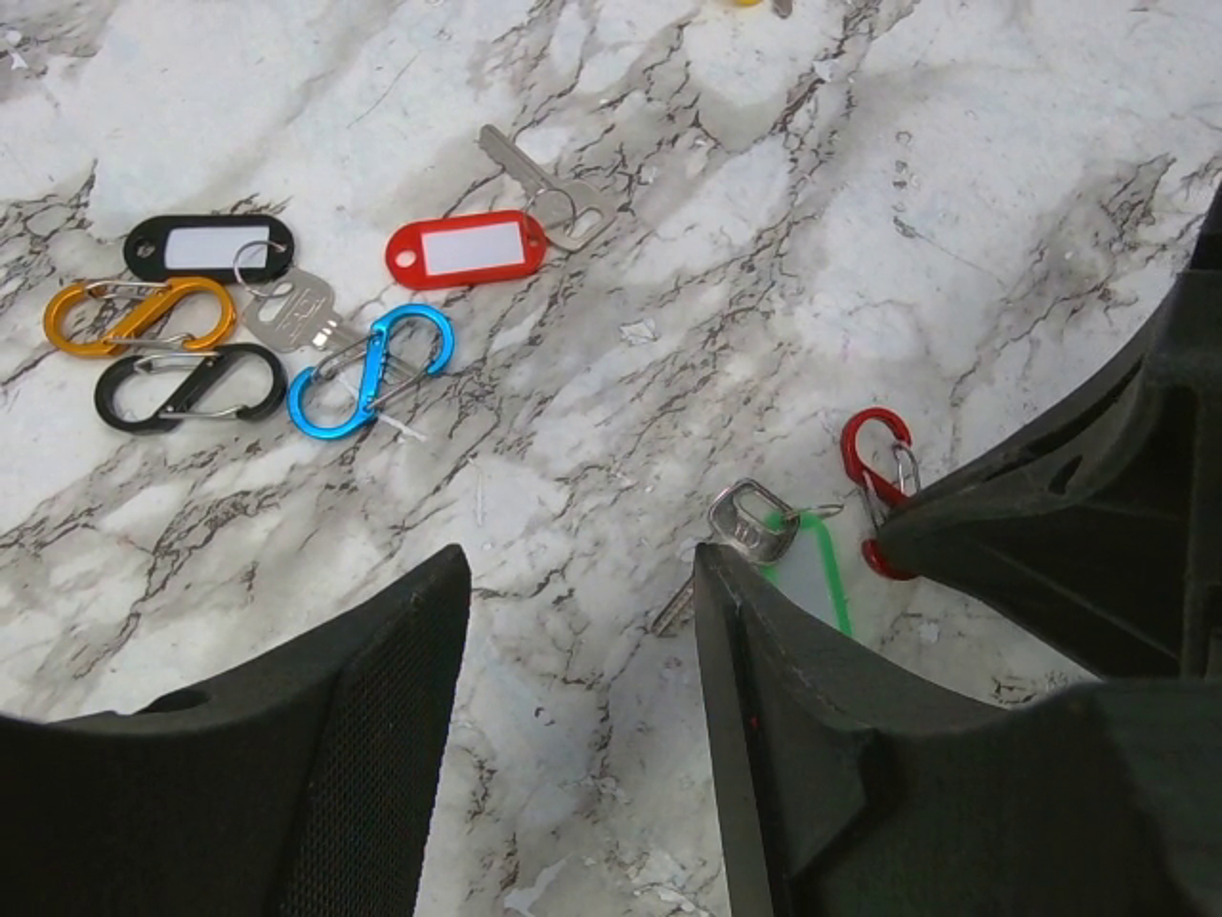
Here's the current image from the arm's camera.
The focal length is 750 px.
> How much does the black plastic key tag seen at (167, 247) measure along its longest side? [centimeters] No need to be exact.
5 centimeters.
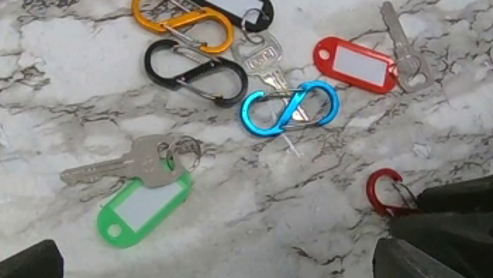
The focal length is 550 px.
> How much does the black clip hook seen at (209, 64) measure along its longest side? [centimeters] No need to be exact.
5 centimeters.
